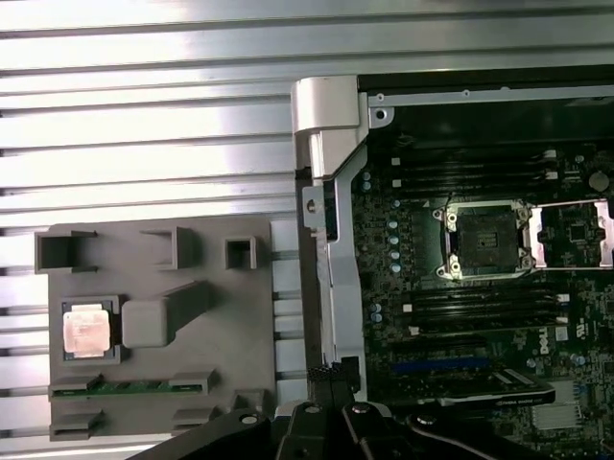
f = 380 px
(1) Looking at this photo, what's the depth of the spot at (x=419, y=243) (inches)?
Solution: 14.1 in
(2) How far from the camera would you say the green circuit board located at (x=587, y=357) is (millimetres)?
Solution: 364 mm
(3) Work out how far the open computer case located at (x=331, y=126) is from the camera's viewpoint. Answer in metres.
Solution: 0.213 m
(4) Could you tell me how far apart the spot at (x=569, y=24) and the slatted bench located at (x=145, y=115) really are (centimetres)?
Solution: 44.7 cm
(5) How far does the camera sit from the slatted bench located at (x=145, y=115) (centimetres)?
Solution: 38.3 cm
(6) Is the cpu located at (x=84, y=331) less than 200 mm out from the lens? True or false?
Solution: false
